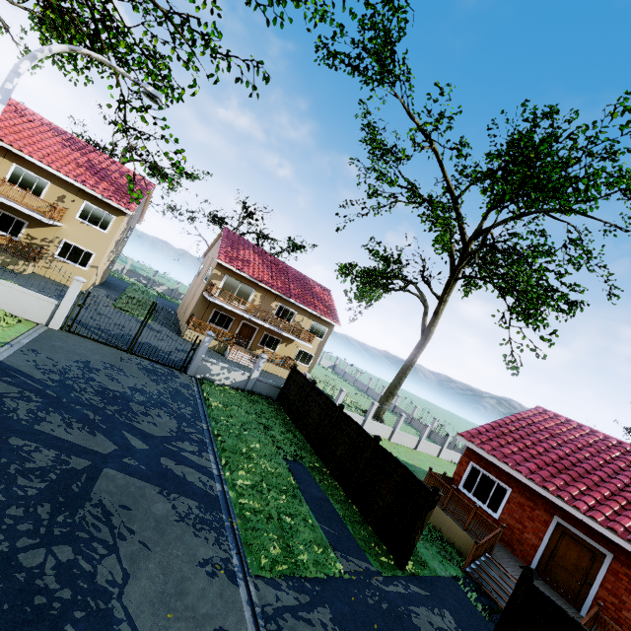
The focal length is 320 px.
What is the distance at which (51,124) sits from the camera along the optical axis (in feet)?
77.5

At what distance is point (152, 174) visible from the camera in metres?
50.6

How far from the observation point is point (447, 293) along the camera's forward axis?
2909 centimetres

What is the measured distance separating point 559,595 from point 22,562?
15.5 m

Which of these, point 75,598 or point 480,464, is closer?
point 75,598

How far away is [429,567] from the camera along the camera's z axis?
33.2 ft

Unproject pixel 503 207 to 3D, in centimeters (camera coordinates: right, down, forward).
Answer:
(1092, -628, 1834)

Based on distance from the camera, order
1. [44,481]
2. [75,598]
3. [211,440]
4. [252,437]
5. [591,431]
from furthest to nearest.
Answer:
[591,431]
[252,437]
[211,440]
[44,481]
[75,598]

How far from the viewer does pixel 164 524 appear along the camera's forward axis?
6980 millimetres

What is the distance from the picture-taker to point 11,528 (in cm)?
534

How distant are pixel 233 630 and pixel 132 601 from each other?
181 centimetres

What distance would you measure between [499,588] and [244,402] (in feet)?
40.4

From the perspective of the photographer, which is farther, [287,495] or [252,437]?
[252,437]

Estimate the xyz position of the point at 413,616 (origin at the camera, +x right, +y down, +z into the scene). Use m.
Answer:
(2.44, 7.48, 7.83)

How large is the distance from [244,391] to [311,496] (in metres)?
8.81

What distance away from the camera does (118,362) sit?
45.9 ft

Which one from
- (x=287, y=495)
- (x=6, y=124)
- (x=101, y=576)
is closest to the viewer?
(x=101, y=576)

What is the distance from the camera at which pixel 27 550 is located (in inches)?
203

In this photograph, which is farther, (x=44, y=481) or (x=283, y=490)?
(x=283, y=490)

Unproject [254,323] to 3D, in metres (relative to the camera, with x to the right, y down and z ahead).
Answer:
(-5.51, 0.76, 28.69)

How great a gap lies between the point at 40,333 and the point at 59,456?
8216mm

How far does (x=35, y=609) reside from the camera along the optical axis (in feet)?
14.7

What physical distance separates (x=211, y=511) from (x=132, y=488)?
200 centimetres
